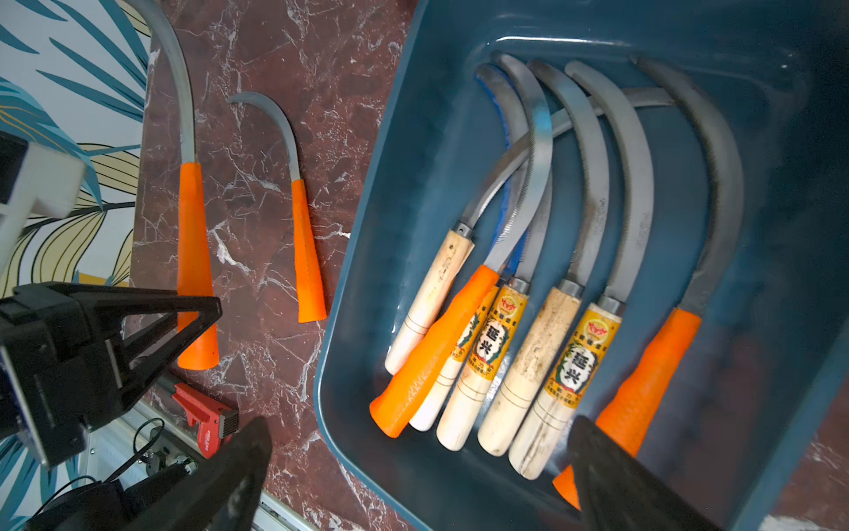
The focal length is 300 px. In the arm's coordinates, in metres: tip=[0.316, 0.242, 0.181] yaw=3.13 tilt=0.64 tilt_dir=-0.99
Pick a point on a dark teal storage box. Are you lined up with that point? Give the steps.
Dark teal storage box: at (759, 377)
Going straight down, the gripper lands at: (491, 344)
Offset right in the picture ≈ 0.138 m
Offset up in the picture ≈ 0.000 m
Picture right, in the arm's axes = (cos(yaw), sin(yaw)) = (cos(3.13), sin(3.13)) = (-1.000, 0.012)
Picture up, in the arm's axes = (-sin(yaw), cos(yaw)) = (-0.012, -1.000)
Move = offset right * picture right + offset up * picture up = 0.138 * (-1.000, 0.012) + 0.000 * (-0.012, -1.000) = (-0.138, 0.002) m
New position = tip + move = (0.316, 0.242) + (-0.138, 0.002) = (0.178, 0.244) m
Distance to move = sqrt((-0.138)^2 + 0.002^2) = 0.138 m
Lined up (within 0.02 m)? 0.138 >= 0.02, so no
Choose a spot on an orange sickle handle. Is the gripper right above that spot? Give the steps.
Orange sickle handle: at (393, 408)
Going straight down, the gripper lands at: (491, 344)
Offset right in the picture ≈ -0.072 m
Offset up in the picture ≈ -0.048 m
Picture right, in the arm's axes = (cos(yaw), sin(yaw)) = (cos(3.13), sin(3.13)) = (-1.000, 0.012)
Picture up, in the arm's axes = (-sin(yaw), cos(yaw)) = (-0.012, -1.000)
Move = offset right * picture right + offset up * picture up = -0.072 * (-1.000, 0.012) + (-0.048) * (-0.012, -1.000) = (0.073, 0.047) m
New position = tip + move = (0.316, 0.242) + (0.073, 0.047) = (0.389, 0.289) m
Distance to move = sqrt(0.073^2 + 0.047^2) = 0.087 m
Lined up (within 0.02 m)? 0.087 >= 0.02, so no
